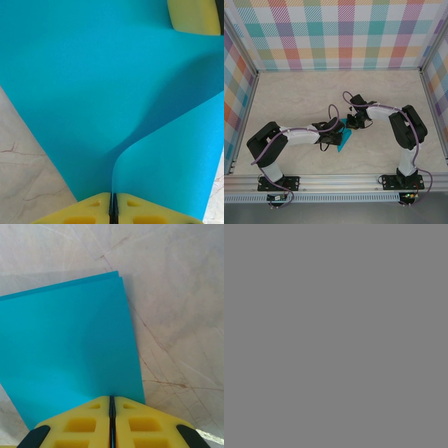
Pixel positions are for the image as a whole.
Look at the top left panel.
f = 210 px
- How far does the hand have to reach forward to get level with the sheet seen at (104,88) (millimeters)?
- about 20 mm
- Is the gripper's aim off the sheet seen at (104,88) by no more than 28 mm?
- no
